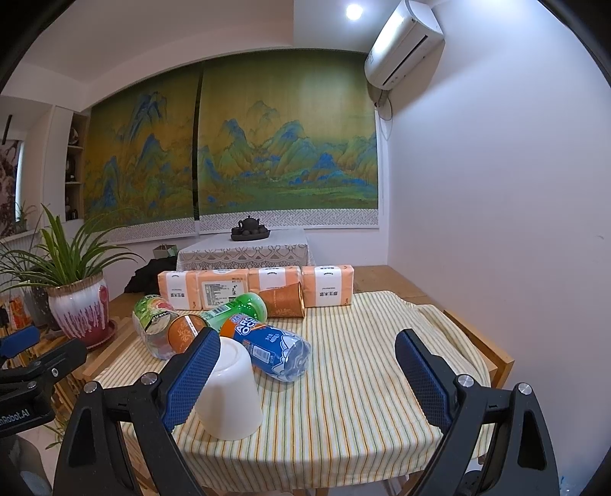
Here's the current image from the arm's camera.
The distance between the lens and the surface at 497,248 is 71.4 cm.
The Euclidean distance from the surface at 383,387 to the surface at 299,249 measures 92.7 cm.
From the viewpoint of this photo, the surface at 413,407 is 22.3 cm away.
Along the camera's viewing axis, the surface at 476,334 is 38.2 cm out.
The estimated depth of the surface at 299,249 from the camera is 115.2 cm.
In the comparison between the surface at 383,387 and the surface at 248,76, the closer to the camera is the surface at 383,387.
